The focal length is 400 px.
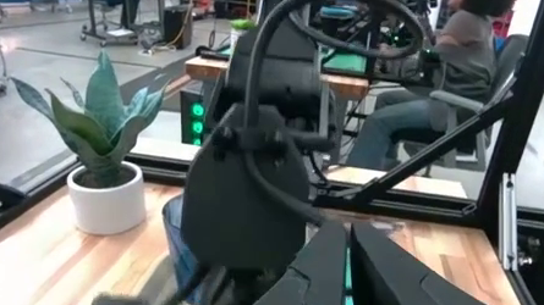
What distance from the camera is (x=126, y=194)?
0.592 metres

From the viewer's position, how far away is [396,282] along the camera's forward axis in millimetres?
67

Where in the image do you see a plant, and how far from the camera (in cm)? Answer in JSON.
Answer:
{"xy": [104, 181], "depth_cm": 60.1}

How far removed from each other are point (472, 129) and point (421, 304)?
0.612m

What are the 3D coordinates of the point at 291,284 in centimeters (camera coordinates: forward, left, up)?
(6.8, -0.3, -2.3)

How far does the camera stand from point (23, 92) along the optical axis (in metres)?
0.558

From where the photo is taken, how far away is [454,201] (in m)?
0.689

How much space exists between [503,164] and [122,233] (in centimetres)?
60.1

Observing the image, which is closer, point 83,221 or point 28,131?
point 83,221

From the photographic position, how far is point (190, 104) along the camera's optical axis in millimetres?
2438

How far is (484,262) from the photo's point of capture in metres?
0.565

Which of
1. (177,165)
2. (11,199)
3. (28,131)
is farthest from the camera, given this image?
(28,131)

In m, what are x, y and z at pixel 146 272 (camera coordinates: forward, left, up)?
(0.528, 0.162, -0.157)

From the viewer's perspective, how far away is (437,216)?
659 millimetres

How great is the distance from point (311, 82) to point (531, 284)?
63.7cm

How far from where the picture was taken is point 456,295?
62mm

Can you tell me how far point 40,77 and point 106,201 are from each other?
4.136 m

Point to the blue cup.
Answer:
(176, 242)

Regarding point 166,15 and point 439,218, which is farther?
point 166,15
